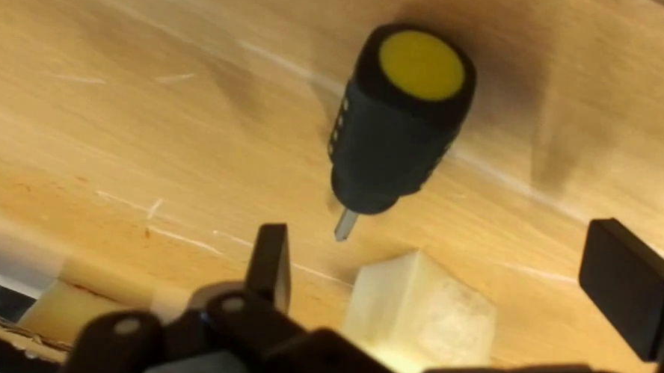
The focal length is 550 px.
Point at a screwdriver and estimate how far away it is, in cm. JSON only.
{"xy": [398, 119], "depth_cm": 14.0}
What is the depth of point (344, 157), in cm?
16.2
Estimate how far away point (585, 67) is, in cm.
14.7
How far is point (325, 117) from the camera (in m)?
0.19
